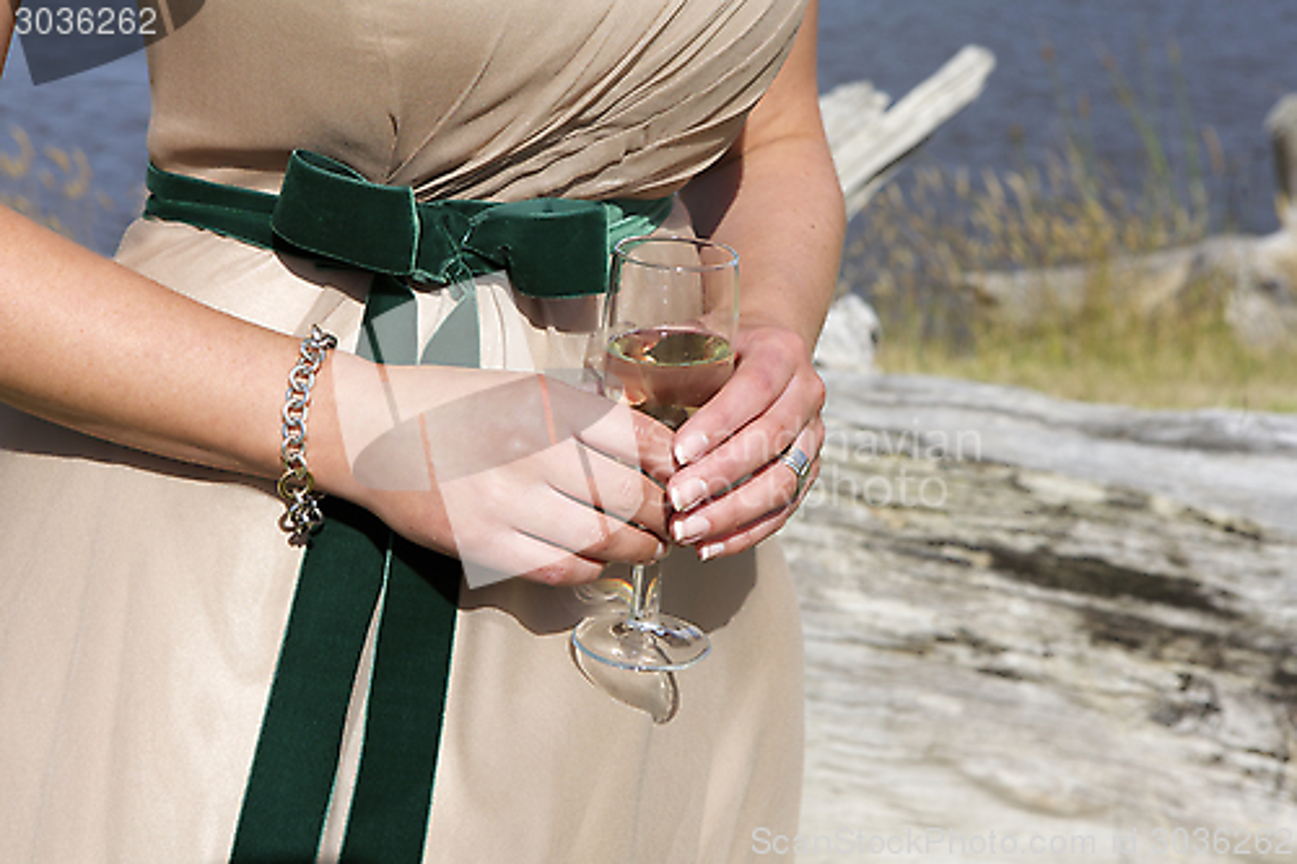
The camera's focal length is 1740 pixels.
the wine glass end-to-end length: 17.1 cm
the wine glass camera depth: 68.5 cm
